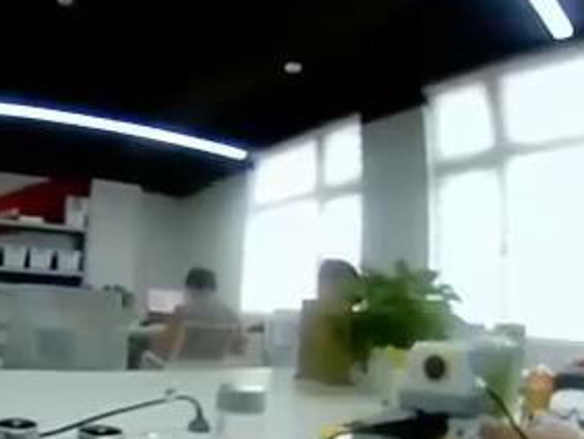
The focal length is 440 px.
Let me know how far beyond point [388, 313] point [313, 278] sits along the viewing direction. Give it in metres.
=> 2.77 metres, approximately.
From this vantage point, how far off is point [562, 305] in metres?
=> Estimated at 2.13 metres.
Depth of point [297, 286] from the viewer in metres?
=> Depth: 4.03 metres.
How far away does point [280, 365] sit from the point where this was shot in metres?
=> Approximately 1.40 metres.
